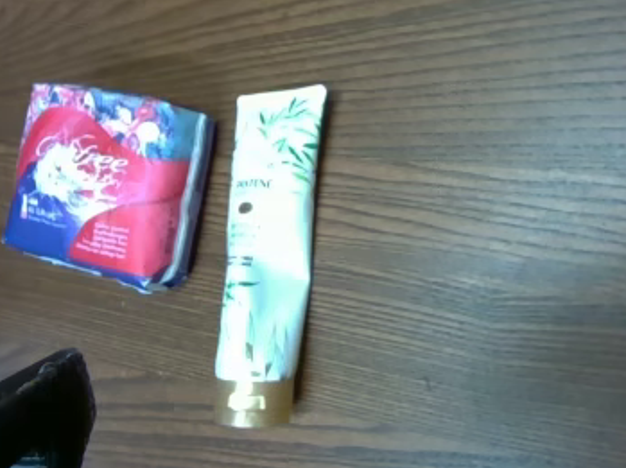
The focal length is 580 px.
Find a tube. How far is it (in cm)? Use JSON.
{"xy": [280, 115], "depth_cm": 38.2}
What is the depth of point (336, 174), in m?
0.389
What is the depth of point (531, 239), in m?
0.342
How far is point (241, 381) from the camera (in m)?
0.345
